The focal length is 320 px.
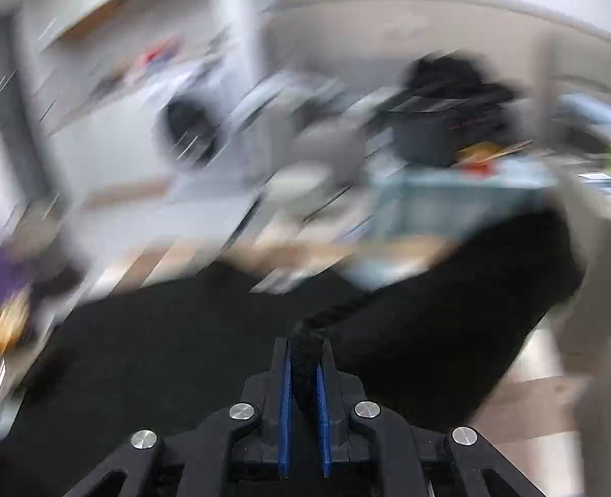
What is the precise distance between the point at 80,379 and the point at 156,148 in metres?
2.475

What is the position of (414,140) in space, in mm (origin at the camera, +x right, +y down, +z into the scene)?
(369, -369, 988)

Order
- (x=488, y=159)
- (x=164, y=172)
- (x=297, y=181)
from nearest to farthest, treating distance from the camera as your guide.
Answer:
1. (x=488, y=159)
2. (x=297, y=181)
3. (x=164, y=172)

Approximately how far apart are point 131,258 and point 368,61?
2330mm

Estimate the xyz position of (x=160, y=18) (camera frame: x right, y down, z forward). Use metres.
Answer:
(-1.283, -2.117, 2.075)

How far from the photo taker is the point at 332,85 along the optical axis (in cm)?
177.6

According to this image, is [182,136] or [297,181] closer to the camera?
[297,181]

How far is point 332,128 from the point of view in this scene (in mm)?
1653

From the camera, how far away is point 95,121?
7.361 feet

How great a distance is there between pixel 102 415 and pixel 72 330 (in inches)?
6.40

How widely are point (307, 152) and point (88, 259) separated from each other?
152.4 cm

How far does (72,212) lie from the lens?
262.6 cm

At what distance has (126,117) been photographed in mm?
2171

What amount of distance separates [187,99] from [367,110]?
4.116 feet

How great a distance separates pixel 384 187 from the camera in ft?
3.361

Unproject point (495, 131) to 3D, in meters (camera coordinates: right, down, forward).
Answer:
(0.796, -0.501, 1.089)

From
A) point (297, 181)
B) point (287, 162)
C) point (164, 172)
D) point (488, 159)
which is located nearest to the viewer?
point (488, 159)

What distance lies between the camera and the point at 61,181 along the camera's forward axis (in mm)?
2642

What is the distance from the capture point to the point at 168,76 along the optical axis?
191.3 cm

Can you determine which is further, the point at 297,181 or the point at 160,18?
the point at 160,18

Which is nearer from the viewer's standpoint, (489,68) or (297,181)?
(297,181)

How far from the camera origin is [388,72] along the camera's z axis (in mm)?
2148

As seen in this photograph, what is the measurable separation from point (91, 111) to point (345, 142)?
2.305m
